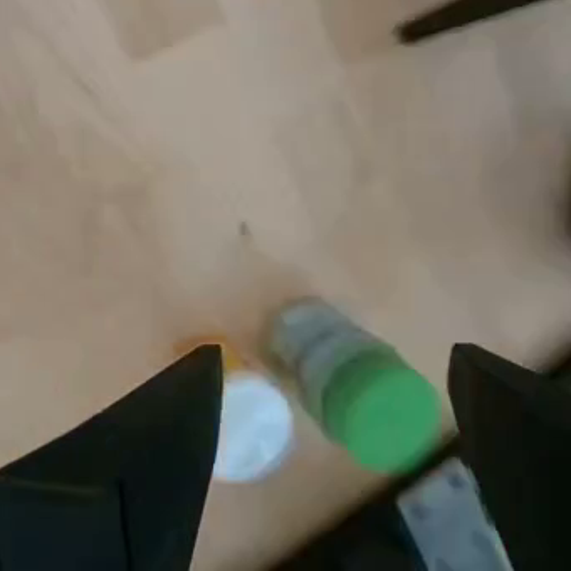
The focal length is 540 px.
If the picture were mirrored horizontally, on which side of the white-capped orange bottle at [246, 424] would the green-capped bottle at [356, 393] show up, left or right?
left
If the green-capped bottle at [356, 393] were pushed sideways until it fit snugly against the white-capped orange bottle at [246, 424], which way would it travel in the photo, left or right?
left
